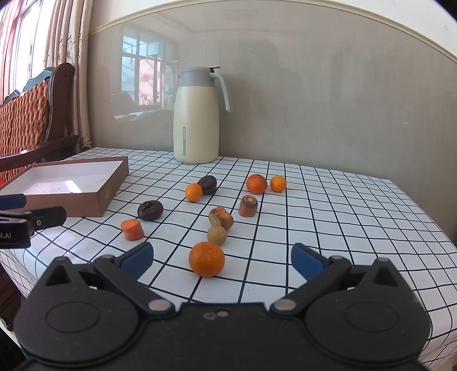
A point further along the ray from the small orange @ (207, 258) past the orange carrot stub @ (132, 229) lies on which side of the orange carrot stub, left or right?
left
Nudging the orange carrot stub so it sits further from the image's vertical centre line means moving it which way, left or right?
left
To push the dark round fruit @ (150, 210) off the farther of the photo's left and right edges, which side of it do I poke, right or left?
left
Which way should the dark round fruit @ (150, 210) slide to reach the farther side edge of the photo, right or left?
right
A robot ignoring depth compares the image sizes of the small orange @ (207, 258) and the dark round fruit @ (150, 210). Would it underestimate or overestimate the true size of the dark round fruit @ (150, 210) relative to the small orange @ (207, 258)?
underestimate
